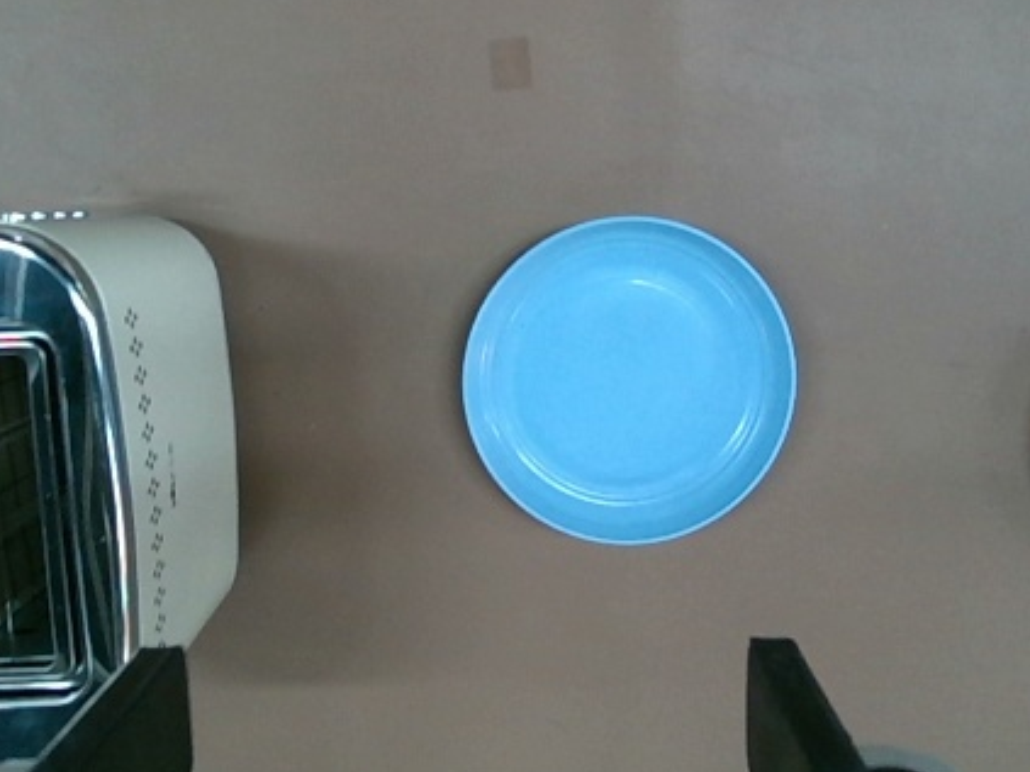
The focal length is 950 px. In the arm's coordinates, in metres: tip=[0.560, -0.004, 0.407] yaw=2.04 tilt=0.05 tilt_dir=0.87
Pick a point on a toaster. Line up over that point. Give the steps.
Toaster: pixel (52, 344)
Where the gripper would land: (504, 324)
Offset right in the image: about -0.184 m
Offset up in the image: about 0.019 m (measured parallel to the ground, though from here the point appears below the landing spot)
Image right, in the arm's axes = (cos(yaw), sin(yaw)) = (cos(2.04), sin(2.04)) = (-0.452, 0.892)
Image up, in the arm's axes = (-sin(yaw), cos(yaw)) = (-0.892, -0.452)
Move = offset right * image right + offset up * image up = -0.184 * (-0.452, 0.892) + 0.019 * (-0.892, -0.452) = (0.066, -0.173) m
Target = tip + move = (0.560, -0.004) + (0.066, -0.173) = (0.626, -0.177) m
Length of the move = sqrt(0.066^2 + (-0.173)^2) = 0.185 m
Lined up before moving (within 0.02 m)? 0.185 >= 0.02, so no
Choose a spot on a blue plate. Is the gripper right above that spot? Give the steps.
Blue plate: pixel (631, 359)
Where the gripper would land: (504, 324)
Offset right in the image: about 0.076 m
Offset up in the image: about -0.024 m
Image right, in the arm's axes = (cos(yaw), sin(yaw)) = (cos(2.04), sin(2.04)) = (-0.452, 0.892)
Image up, in the arm's axes = (-sin(yaw), cos(yaw)) = (-0.892, -0.452)
Move = offset right * image right + offset up * image up = 0.076 * (-0.452, 0.892) + (-0.024) * (-0.892, -0.452) = (-0.013, 0.079) m
Target = tip + move = (0.560, -0.004) + (-0.013, 0.079) = (0.547, 0.075) m
Length of the move = sqrt((-0.013)^2 + 0.079^2) = 0.080 m
Lined up (within 0.02 m)? 0.080 >= 0.02, so no
